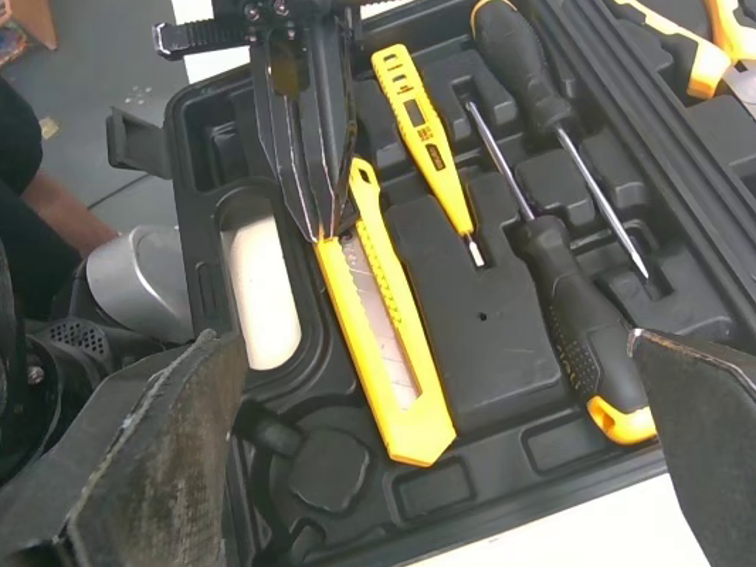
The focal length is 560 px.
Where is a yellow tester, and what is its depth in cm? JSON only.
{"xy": [424, 133], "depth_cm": 23.8}
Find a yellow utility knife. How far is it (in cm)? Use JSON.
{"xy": [380, 362], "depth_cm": 19.7}
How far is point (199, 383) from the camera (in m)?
0.078
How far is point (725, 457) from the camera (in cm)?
7.2
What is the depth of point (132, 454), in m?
0.060
